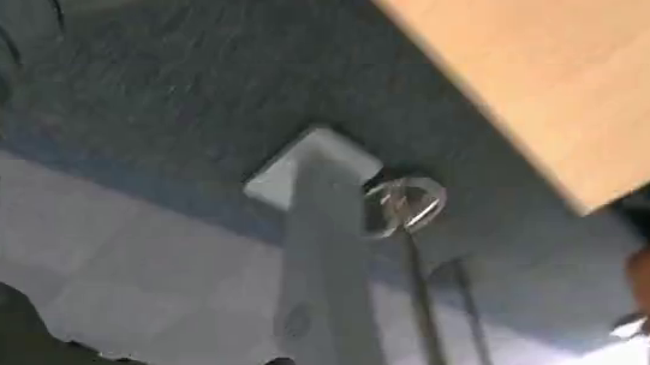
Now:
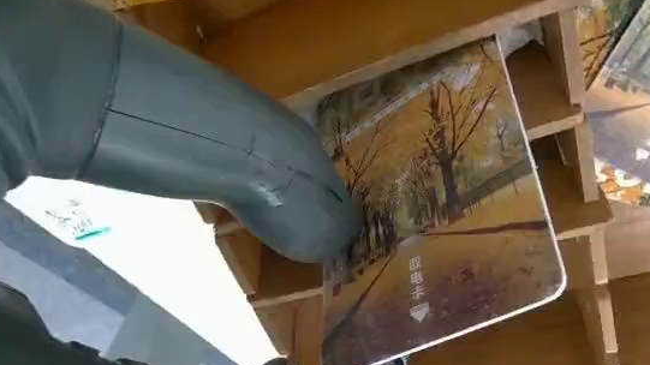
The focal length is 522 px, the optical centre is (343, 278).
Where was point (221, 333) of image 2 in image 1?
[451, 38]
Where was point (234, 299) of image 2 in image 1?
out of view
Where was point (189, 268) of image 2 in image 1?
out of view
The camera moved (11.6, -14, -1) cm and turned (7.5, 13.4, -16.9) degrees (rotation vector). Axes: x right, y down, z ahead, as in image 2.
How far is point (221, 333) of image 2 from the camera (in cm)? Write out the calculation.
Same point in image 1: (451, 38)
Lens distortion: small
With the camera's turn undone = (451, 38) rotated by (-7.5, -13.4, 16.9) degrees = (377, 143)
Parallax in y = 143 - 333 = -190 px
Pixels from centre = 143 - 278 = -135 px
Depth = (focal length * move down - pixels from centre * move ahead) / parallax = (522 * (-14) - (-135) * (-1)) / (-190) = (-7308 - 135) / (-190) = -7443 / (-190) = 39.2 cm
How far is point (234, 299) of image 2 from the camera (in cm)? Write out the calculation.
Same point in image 1: out of view, so can't triangulate
Estimated depth ≈ 35.3 cm
